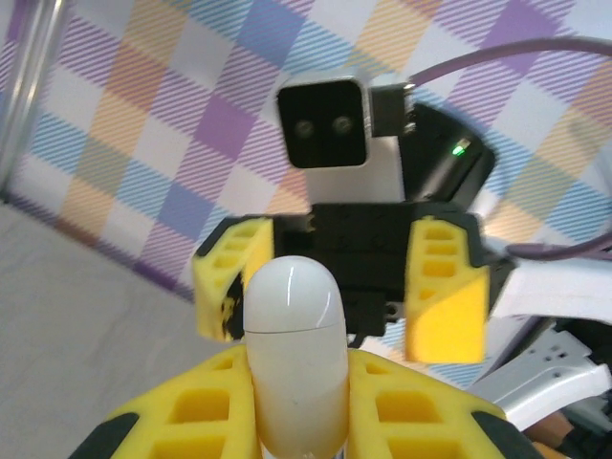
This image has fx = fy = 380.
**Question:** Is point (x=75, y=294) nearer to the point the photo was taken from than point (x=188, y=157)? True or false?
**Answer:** True

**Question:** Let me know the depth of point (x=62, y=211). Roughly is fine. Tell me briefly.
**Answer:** Close to 0.73m.

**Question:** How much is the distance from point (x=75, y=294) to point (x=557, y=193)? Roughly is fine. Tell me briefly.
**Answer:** About 0.80m, straight-line.

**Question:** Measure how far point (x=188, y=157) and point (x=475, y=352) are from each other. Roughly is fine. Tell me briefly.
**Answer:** Somewhere around 0.64m.

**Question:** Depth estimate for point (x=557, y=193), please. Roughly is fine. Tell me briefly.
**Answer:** 0.64m.

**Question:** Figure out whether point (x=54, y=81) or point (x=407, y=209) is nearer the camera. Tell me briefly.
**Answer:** Closer: point (x=407, y=209)

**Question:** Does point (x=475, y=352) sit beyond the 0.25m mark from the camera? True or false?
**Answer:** False

